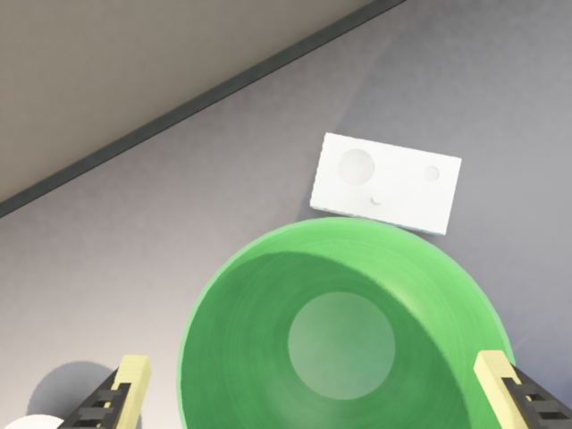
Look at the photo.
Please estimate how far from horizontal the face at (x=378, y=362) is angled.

About 0°

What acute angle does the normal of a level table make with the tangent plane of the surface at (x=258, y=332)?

About 45°

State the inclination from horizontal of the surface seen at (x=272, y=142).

About 0°

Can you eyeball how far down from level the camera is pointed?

About 82°

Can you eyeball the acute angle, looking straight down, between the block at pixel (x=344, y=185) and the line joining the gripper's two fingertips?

About 13°

